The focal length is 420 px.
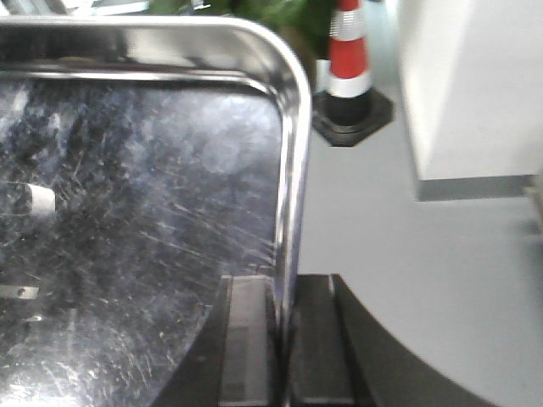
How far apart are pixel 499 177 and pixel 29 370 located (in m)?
1.333

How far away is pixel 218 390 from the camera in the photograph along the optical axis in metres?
0.072

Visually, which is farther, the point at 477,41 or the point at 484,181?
the point at 484,181

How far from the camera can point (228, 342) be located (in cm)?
8.4

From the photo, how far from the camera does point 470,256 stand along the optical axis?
113.1 cm

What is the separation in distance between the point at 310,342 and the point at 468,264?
3.778ft

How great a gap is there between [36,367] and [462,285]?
1.090 m

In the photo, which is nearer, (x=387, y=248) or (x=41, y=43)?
(x=41, y=43)

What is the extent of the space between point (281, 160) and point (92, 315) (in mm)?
83

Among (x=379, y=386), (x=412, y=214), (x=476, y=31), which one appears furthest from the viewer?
(x=412, y=214)

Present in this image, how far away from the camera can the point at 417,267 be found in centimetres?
108.7

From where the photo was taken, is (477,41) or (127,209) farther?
(477,41)

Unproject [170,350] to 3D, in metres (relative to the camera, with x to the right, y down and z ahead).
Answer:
(-0.033, 0.053, 0.138)

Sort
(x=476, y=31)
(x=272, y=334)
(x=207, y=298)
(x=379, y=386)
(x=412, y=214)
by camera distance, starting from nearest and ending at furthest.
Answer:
(x=379, y=386) → (x=272, y=334) → (x=207, y=298) → (x=476, y=31) → (x=412, y=214)

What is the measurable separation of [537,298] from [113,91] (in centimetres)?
111.6

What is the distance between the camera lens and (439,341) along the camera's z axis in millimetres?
1010

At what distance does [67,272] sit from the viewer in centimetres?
14.6

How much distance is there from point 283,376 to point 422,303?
1056 millimetres

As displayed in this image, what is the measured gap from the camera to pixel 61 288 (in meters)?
0.145

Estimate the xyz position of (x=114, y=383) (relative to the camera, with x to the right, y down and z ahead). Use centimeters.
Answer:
(-5.1, 6.3, 13.8)

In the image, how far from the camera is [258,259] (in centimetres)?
14.2

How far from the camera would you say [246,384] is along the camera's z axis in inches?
2.96

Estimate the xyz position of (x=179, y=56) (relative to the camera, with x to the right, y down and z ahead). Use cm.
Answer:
(-3.6, -5.2, 16.4)
